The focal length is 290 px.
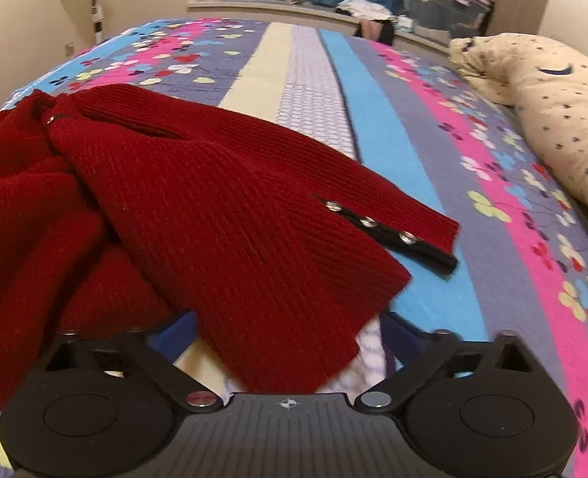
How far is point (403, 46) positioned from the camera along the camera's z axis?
1.463 meters

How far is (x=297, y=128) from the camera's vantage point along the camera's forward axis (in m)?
0.385

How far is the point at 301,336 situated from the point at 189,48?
30.96 inches

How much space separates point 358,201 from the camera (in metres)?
0.269

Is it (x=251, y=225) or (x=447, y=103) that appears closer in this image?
(x=251, y=225)

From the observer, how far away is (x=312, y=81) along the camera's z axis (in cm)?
53.5

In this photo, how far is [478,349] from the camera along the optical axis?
7.4 cm

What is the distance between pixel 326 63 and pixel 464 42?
0.832m

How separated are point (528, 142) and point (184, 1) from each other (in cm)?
190.1

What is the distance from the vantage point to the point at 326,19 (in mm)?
1411

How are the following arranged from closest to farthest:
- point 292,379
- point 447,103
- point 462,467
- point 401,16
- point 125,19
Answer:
1. point 462,467
2. point 292,379
3. point 447,103
4. point 125,19
5. point 401,16

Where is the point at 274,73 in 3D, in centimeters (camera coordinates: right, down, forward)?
(-3.9, -33.5, 53.4)

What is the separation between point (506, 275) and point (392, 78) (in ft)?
2.089

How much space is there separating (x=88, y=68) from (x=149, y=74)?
23.4 cm

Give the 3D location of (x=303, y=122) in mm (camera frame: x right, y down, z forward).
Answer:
(14, -165, 399)

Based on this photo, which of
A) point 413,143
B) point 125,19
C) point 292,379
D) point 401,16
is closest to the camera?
point 292,379

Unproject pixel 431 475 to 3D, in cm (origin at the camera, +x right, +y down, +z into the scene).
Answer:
(2.3, 3.9, 3.4)

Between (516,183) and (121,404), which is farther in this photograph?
(516,183)

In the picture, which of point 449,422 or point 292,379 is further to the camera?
point 292,379

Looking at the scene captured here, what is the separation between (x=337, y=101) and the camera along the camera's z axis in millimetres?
481

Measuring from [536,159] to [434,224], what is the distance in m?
0.656

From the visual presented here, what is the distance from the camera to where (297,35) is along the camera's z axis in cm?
87.1

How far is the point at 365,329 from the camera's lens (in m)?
0.201
